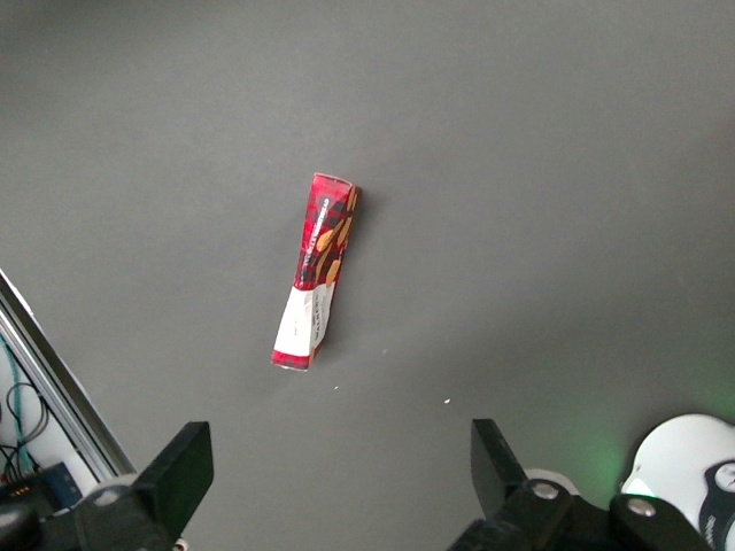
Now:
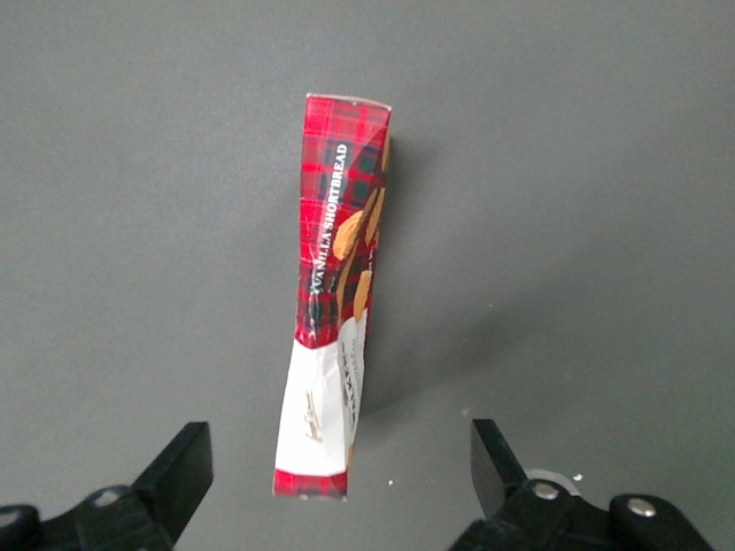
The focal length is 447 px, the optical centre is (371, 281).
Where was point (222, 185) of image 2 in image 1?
[263, 202]
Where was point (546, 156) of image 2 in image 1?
[445, 211]
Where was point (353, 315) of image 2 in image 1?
[325, 282]
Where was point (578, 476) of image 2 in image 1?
[447, 400]
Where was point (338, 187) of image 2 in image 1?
[322, 218]
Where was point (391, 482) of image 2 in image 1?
[336, 387]
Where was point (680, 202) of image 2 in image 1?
[519, 247]
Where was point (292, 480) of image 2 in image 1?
[281, 356]
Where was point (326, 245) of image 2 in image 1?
[313, 243]
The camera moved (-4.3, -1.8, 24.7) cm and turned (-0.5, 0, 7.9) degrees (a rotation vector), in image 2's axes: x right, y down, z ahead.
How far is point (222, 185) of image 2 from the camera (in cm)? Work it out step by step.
Match in image 1: (263, 202)
Lens distortion: small
Without the rotation = (263, 202) rotated by (0.5, 0, -7.9) degrees = (253, 214)
Shift in x = 253 - 222 = 31 px
Pixels from centre = 253 - 371 = -118 px
Depth = (focal length * move right - pixels from centre * move ahead) / shift = (447 * (-4.3) - (-118) * 24.7) / 31 = (-1922.1 - (-2914.6)) / 31 = 992.5 / 31 = 32.0 cm
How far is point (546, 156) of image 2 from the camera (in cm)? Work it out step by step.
Match in image 1: (445, 211)
Lens distortion: small
Without the rotation = (445, 211) rotated by (0.5, 0, -7.9) degrees = (435, 197)
Shift in x = 435 - 546 = -111 px
Pixels from centre = 435 - 371 = 64 px
Depth = (focal length * move right - pixels from centre * move ahead) / shift = (447 * (-4.3) - 64 * 24.7) / (-111) = (-1922.1 - 1580.8) / (-111) = -3502.9 / (-111) = 31.6 cm
